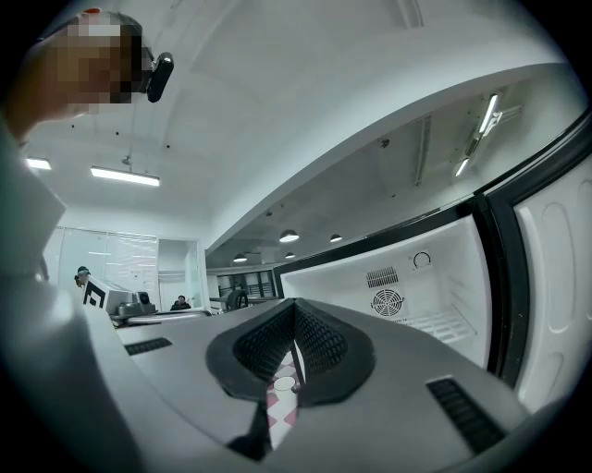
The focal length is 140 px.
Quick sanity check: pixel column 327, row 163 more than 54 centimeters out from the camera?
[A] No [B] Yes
[B]
